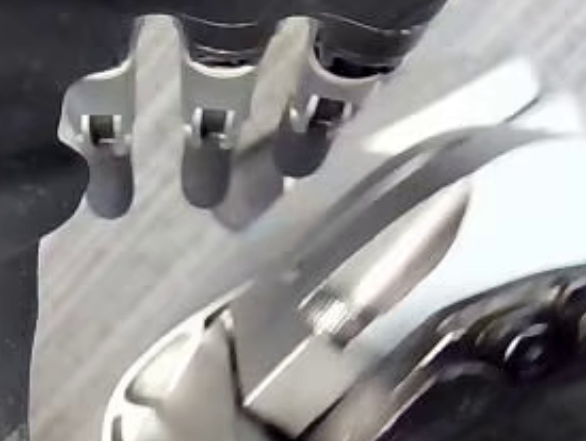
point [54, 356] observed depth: 601 mm
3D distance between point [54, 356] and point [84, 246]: 116 mm
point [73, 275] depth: 600 mm
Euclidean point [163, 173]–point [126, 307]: 132 mm
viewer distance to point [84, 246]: 600 mm
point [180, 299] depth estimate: 614 mm
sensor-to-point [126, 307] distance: 608 mm
